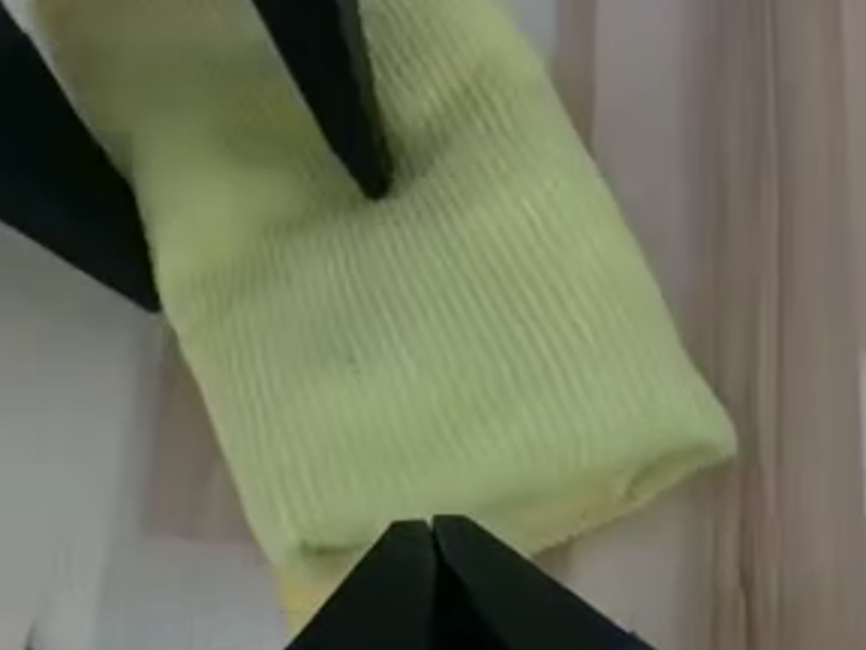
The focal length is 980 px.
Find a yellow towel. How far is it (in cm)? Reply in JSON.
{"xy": [428, 335], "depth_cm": 15.4}
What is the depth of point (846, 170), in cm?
16.7
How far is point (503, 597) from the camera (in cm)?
8.3
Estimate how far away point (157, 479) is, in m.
0.187
